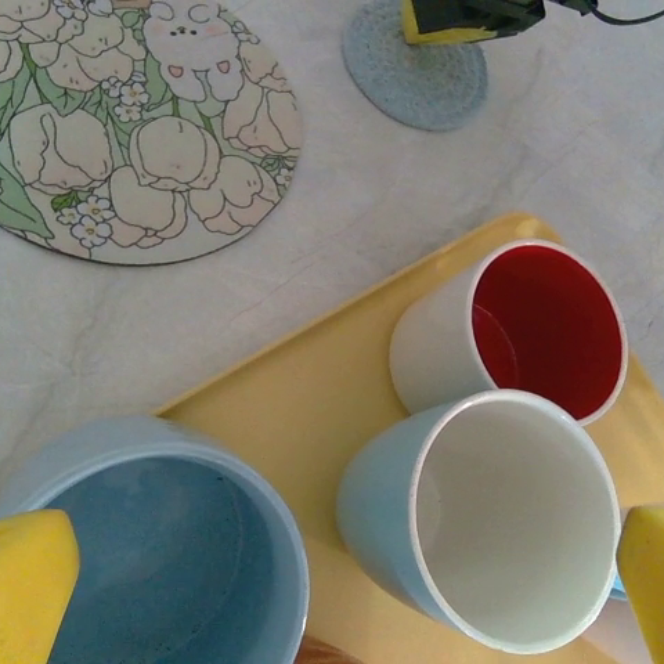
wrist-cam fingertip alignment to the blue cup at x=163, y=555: 73 millimeters left, 105 millimeters down
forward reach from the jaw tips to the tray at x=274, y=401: 152 millimeters
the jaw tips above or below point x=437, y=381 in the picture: below
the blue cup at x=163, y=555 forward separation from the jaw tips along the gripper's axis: 90 millimeters
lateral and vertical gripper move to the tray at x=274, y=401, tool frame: 33 millimeters left, 71 millimeters down
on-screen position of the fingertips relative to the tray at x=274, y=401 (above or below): below
